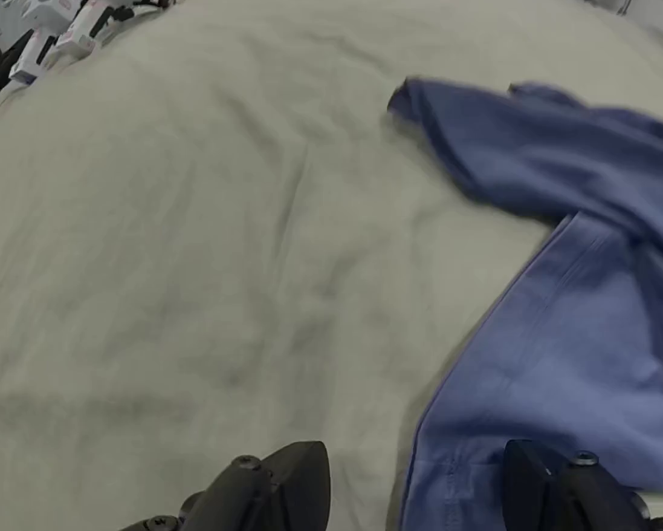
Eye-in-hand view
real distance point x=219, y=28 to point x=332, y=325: 39.9 cm
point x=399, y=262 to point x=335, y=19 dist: 33.1 cm
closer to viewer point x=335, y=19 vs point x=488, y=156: point x=488, y=156
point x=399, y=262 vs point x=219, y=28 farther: point x=219, y=28
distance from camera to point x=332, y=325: 13.5 cm
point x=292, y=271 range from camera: 15.0 cm
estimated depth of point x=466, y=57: 26.4 cm
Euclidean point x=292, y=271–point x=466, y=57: 26.4 cm
